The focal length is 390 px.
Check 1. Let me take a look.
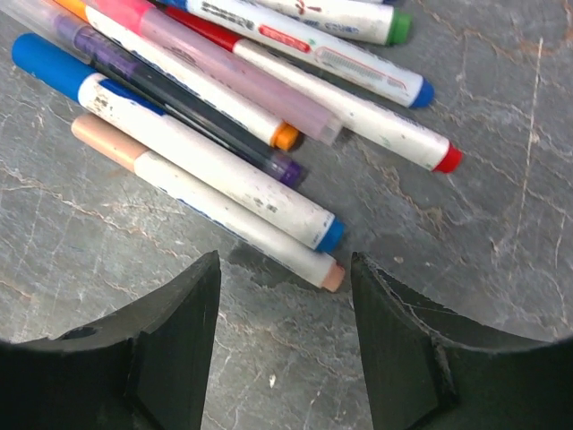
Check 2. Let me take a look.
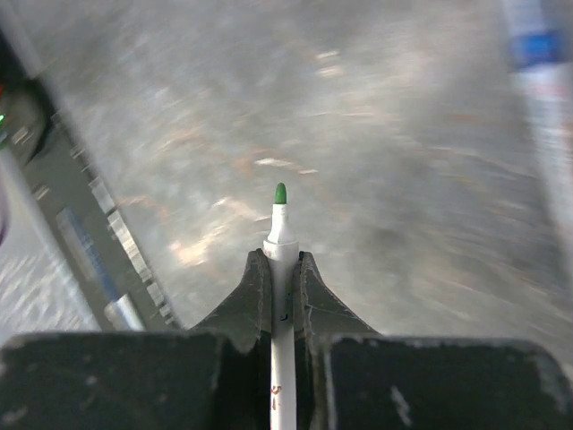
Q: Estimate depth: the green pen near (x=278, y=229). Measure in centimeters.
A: 12.8 centimetres
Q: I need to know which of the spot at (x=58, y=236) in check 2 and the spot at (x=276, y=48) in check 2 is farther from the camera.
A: The spot at (x=58, y=236) in check 2
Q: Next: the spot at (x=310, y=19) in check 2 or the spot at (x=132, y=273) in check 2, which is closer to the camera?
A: The spot at (x=310, y=19) in check 2
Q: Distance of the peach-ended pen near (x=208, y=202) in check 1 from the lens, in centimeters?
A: 14.9 centimetres
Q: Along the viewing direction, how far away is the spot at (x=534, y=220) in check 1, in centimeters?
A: 14.8 centimetres
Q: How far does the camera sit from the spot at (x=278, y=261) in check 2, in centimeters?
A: 12.6 centimetres
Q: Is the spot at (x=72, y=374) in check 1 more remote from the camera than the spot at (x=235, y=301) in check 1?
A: No
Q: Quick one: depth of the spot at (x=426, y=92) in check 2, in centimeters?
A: 15.8 centimetres
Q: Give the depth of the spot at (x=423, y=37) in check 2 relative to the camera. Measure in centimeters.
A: 15.4 centimetres
